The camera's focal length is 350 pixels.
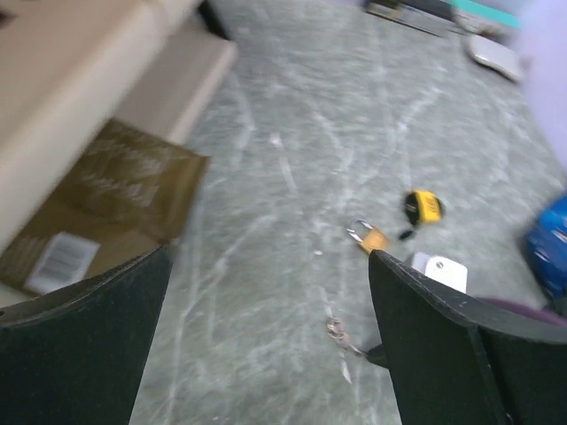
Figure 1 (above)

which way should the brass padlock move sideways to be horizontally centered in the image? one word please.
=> Left.
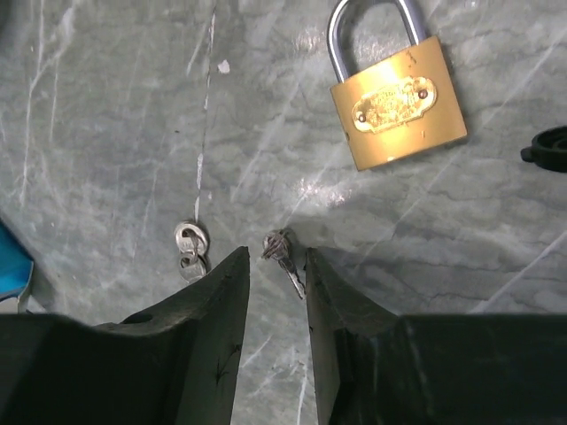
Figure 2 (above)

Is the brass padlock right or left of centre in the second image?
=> Right.
